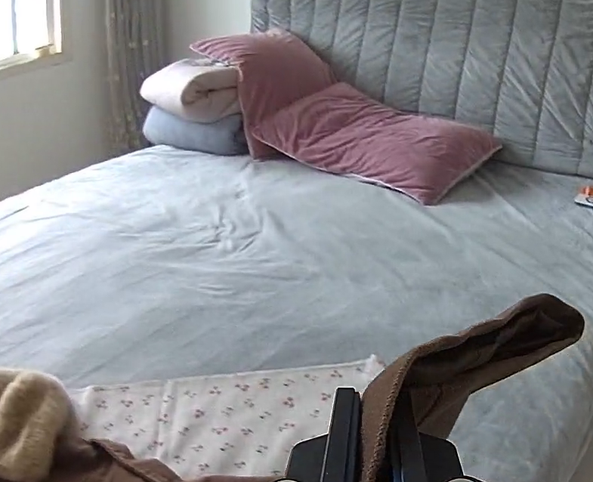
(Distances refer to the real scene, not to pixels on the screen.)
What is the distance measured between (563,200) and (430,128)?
41.1 cm

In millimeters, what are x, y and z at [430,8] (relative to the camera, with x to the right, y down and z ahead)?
(413, -786, 1375)

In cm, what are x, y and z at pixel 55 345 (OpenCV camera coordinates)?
(-39.2, 15.5, 66.2)

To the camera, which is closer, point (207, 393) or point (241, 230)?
point (207, 393)

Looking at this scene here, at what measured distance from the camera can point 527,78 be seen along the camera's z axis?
3.899 ft

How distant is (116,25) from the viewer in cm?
233.1

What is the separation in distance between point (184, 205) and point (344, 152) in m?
0.466

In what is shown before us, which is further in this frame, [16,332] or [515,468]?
[16,332]

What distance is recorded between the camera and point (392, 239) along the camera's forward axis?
913mm

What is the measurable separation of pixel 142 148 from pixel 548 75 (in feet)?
7.179

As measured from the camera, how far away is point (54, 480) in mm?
408

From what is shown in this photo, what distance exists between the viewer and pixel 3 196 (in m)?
2.215

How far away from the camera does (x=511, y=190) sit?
3.701 feet

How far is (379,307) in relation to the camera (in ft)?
2.314

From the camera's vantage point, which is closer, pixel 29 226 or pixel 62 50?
pixel 29 226

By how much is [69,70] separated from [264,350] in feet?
7.908

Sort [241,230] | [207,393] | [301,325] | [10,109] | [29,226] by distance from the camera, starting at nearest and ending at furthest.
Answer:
[207,393], [301,325], [241,230], [29,226], [10,109]

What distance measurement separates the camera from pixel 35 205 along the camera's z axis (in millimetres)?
1308

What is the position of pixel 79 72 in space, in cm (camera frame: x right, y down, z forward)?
(-128.4, -97.3, 237.7)

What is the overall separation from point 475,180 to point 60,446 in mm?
1134

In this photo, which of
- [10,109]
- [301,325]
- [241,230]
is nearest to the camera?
[301,325]

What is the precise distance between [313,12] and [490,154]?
3.162 ft

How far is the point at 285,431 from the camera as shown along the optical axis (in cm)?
49.2
